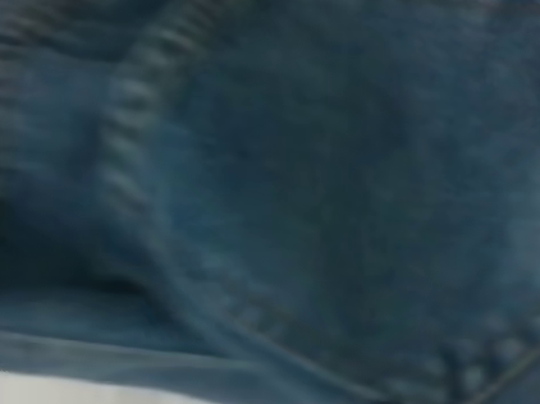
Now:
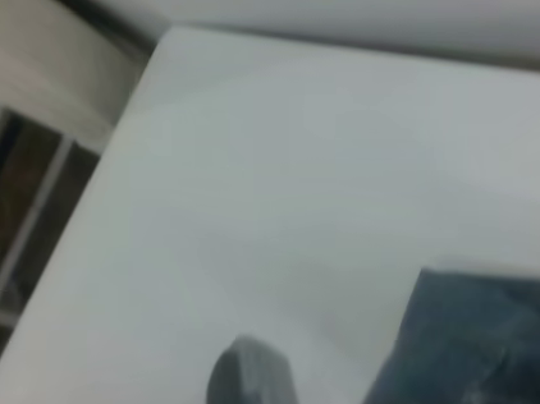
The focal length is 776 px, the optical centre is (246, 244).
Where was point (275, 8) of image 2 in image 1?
out of view
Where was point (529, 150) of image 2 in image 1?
out of view
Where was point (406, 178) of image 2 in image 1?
out of view
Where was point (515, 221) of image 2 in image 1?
out of view
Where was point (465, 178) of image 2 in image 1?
out of view
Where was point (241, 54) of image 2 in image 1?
out of view
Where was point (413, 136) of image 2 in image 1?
out of view
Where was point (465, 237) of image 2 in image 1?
out of view
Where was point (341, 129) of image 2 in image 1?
out of view
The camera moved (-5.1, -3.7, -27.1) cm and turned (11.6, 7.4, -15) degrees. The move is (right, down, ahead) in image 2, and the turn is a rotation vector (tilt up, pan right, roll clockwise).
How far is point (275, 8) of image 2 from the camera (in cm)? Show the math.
In image 1: out of view, so can't triangulate
Depth by eye ≈ 68.9 cm
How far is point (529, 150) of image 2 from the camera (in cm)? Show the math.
In image 1: out of view, so can't triangulate
Depth by eye ≈ 50.7 cm
